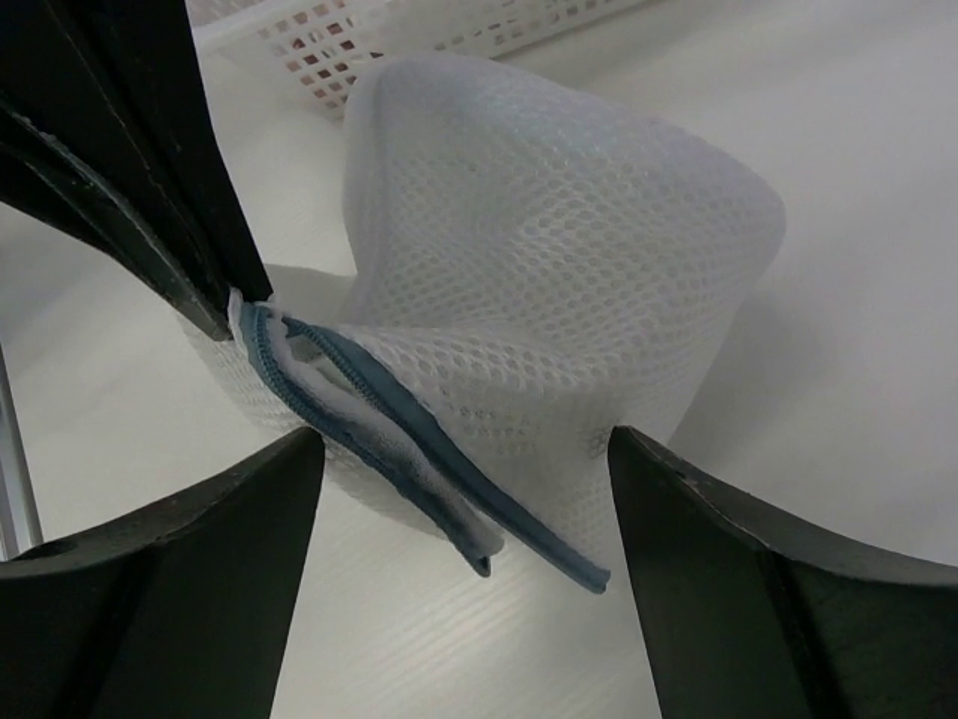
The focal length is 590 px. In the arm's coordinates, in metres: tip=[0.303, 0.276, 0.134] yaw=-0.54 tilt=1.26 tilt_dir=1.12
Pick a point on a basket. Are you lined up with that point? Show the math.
Basket: pixel (307, 45)
Where the gripper would land, going straight down: (464, 444)
Offset right in the picture ≈ -0.095 m
Offset up in the picture ≈ 0.217 m
Picture right, in the arm's axes = (cos(yaw), sin(yaw)) = (cos(-0.54), sin(-0.54)) = (0.858, -0.514)
Picture up, in the arm's axes = (-sin(yaw), cos(yaw)) = (0.514, 0.858)
Move = offset right · picture right + offset up · picture up = -0.095 · (0.858, -0.514) + 0.217 · (0.514, 0.858) = (0.030, 0.235) m
Target = tip + move = (0.303, 0.276) + (0.030, 0.235) = (0.333, 0.511) m
Distance to move = √(0.030² + 0.235²) = 0.237 m
Lined up (within 0.02 m)? 0.237 ≥ 0.02, so no
